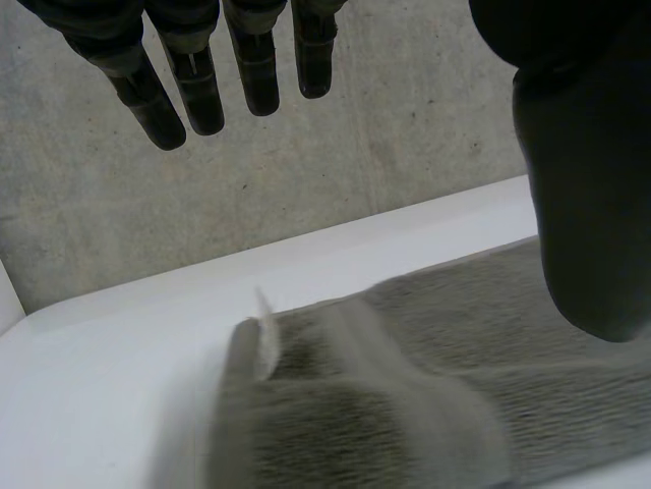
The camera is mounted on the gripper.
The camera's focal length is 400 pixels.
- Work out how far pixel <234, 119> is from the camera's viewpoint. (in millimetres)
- Roughly 610 millimetres
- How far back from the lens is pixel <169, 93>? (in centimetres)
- Roughly 58.1 centimetres
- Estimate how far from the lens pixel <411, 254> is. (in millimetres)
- Roughly 475 millimetres
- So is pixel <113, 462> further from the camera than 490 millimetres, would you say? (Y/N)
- N
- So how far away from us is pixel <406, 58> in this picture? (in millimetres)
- Roughly 660 millimetres
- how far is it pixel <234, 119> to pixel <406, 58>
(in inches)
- Roughly 11.9 inches
